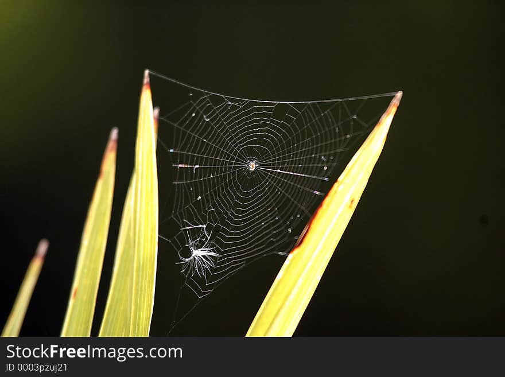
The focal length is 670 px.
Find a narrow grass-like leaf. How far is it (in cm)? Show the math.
Pixel: (146, 217)
Endpoints: (141, 334), (148, 72)
Apparent size = √((148 − 141)² + (334 − 72)²) = 262 px
Actual size ≈ 12.0 cm
Distance from the camera = focal length × actual size / apparent size = 670 × 12.0 / 262 = 30.7 cm
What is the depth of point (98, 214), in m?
0.334
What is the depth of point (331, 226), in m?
0.299
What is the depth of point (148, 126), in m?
0.306
